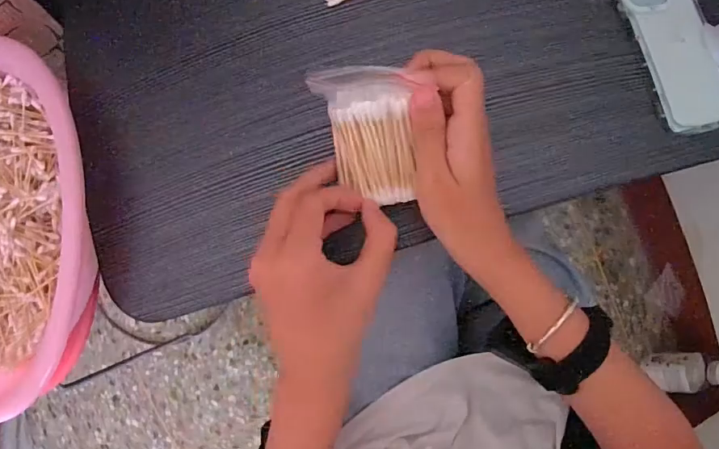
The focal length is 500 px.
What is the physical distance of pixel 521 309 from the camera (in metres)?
0.297

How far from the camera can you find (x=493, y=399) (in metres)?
0.407

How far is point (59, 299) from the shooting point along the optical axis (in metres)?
0.305

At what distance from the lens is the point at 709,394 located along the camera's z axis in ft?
2.035

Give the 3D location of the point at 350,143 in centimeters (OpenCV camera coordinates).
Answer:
(-0.5, -4.9, 29.4)

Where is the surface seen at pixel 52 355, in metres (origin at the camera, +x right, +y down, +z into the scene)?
(-0.234, 0.092, 0.313)

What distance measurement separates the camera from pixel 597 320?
0.298 m

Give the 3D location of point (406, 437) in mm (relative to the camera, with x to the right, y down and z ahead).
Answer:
(36, 168, 366)

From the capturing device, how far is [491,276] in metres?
0.295

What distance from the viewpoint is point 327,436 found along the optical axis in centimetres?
28.6

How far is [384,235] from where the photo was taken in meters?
0.291

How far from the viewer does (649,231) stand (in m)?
0.739
